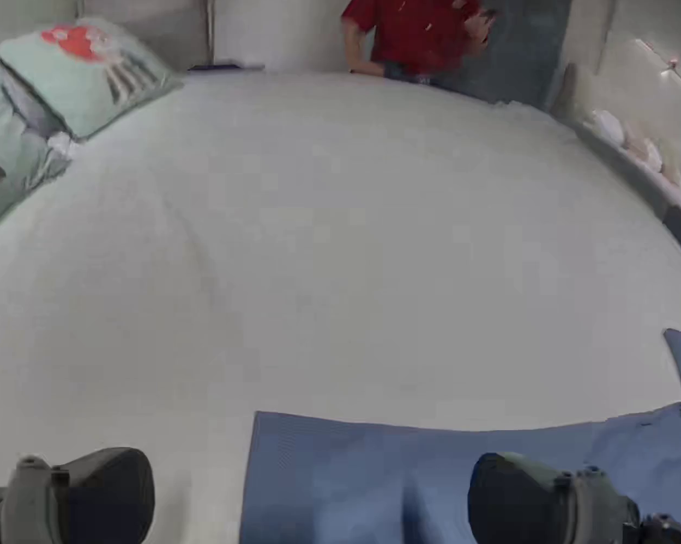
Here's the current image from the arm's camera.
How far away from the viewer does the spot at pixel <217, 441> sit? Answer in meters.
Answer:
~0.141 m
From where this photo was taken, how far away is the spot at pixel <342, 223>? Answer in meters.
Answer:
~0.285 m
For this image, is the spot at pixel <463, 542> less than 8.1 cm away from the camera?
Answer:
Nope
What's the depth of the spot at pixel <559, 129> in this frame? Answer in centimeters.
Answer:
~82.9 cm
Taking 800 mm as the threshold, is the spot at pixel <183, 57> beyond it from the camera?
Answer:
Yep
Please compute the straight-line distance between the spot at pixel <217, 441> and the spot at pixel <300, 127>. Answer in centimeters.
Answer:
~45.8 cm
